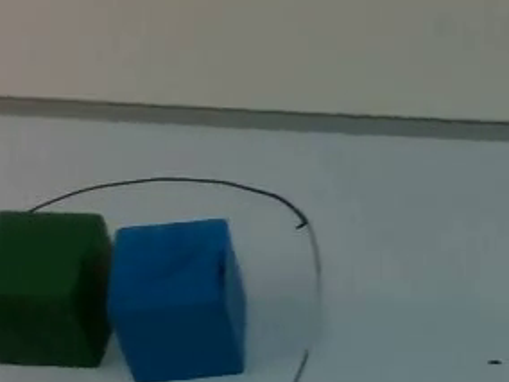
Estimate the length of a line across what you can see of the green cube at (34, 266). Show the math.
Actual size ~ 6.7 cm
Opposite edges: (34, 214), (34, 364)
Size in the image = 364 - 214 = 150 px
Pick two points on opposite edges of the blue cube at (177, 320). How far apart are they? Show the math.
Actual size ~ 6.7 cm
Opposite edges: (169, 225), (182, 379)
Size in the image = sqrt((182 - 169)**2 + (379 - 225)**2) = 155 px
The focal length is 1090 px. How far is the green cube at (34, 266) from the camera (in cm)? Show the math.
Depth = focal length * actual size / size in the image = 1090 * 6.7 / 150 = 48.7 cm
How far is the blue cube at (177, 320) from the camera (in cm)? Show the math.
Depth = focal length * actual size / size in the image = 1090 * 6.7 / 155 = 47.1 cm
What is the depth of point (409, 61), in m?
0.642
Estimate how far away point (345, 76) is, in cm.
63.7
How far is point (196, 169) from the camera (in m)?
0.584
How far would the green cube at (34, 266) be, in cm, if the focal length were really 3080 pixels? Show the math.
Depth = focal length * actual size / size in the image = 3080 * 6.7 / 150 = 137.6 cm
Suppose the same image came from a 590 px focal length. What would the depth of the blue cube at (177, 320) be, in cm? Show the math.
Depth = focal length * actual size / size in the image = 590 * 6.7 / 155 = 25.5 cm
